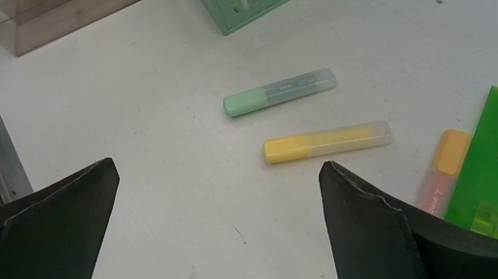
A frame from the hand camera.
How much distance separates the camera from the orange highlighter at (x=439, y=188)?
30.9 centimetres

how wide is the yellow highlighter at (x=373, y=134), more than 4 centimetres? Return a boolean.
False

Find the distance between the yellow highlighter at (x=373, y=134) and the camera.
34.9 centimetres

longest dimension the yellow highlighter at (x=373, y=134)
11.6 centimetres

